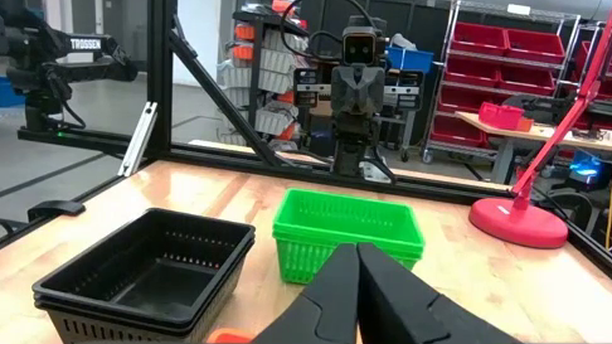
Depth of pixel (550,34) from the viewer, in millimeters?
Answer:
The camera is 3577 mm from pixel (550,34).
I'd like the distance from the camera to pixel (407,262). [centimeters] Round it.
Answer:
Approximately 39 cm.
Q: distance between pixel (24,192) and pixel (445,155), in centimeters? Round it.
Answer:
It's about 340 cm.
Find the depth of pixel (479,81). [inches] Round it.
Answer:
Looks like 144 in.
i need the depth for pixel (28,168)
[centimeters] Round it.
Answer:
The depth is 291 cm.
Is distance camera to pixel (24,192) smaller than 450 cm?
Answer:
Yes.
